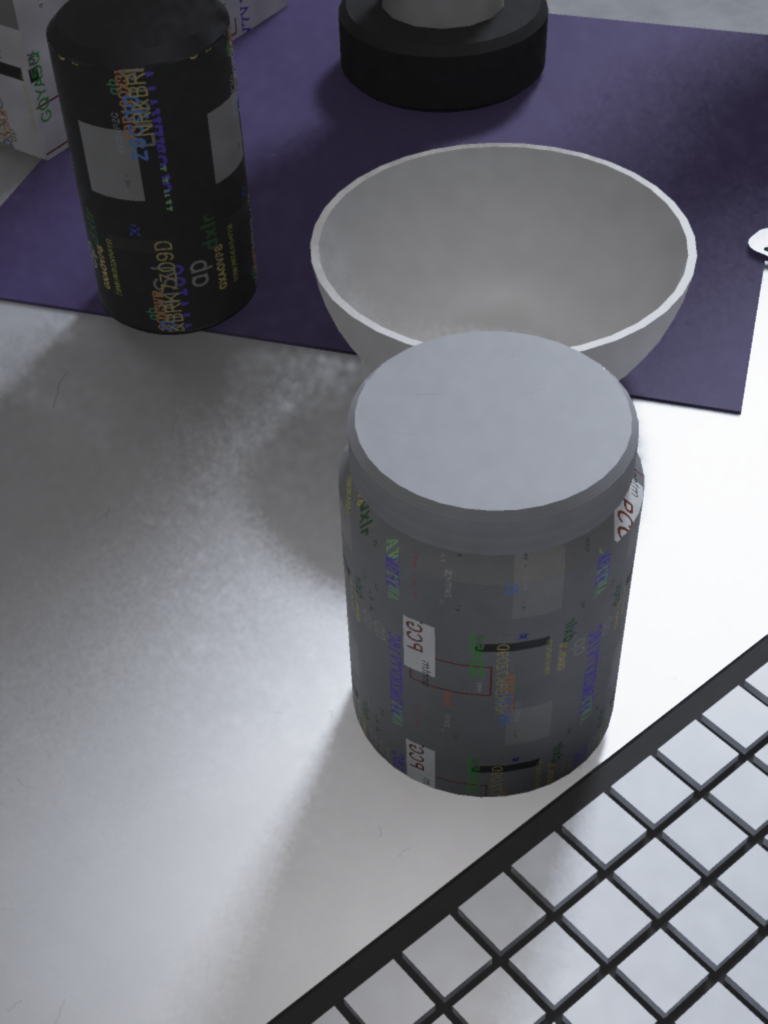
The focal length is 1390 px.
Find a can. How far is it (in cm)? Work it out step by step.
Position in the image: (157, 158)
Endpoints: (74, 173), (243, 154)
Size in the image = √((243 − 74)² + (173 − 154)²) = 170 px
Real size ≈ 6.4 cm
Distance = focal length × real size ÷ size in the image = 1390 × 6.4 ÷ 170 = 52.3 cm
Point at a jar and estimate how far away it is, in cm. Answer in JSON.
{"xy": [488, 558], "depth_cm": 33.6}
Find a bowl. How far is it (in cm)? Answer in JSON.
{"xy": [504, 253], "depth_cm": 57.0}
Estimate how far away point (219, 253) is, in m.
0.544
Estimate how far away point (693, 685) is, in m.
0.432
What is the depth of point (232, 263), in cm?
55.2
